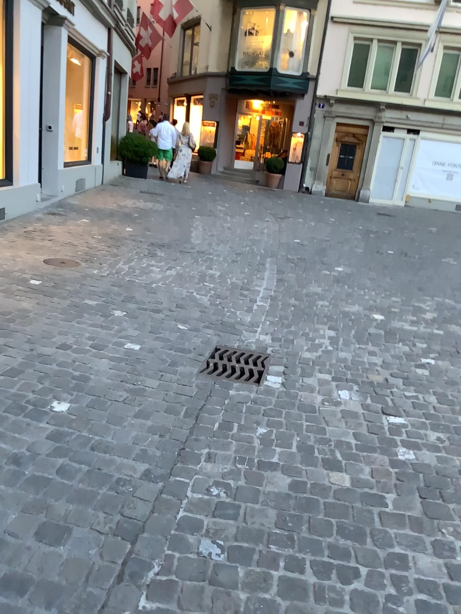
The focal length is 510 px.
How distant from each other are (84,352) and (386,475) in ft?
5.79

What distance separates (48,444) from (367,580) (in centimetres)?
130

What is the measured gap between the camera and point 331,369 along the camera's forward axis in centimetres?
320

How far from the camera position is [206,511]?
73.0 inches

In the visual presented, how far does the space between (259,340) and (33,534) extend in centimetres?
217

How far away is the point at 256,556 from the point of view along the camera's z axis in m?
1.66

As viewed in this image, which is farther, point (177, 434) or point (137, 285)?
point (137, 285)

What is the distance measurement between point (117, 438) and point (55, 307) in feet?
5.57

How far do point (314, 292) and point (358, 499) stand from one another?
117 inches

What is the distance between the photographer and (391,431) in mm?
2502

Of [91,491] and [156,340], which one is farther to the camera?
[156,340]

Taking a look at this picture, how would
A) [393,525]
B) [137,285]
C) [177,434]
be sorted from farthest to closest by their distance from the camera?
[137,285] → [177,434] → [393,525]

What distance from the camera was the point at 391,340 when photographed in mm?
3777

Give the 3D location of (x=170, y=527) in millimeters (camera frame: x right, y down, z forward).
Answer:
(-202, 779, 1753)

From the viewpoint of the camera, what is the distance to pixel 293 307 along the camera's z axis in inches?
173

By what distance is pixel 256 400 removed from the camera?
2715mm

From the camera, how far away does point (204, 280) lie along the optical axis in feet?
15.8

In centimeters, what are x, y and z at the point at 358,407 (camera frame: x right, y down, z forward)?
(68, 57, 273)

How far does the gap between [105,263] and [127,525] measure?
3.49m

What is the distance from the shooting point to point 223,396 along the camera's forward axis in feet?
8.95

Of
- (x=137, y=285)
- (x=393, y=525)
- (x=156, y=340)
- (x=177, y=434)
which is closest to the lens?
(x=393, y=525)

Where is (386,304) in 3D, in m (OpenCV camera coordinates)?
(1.43, 0.04, 4.66)
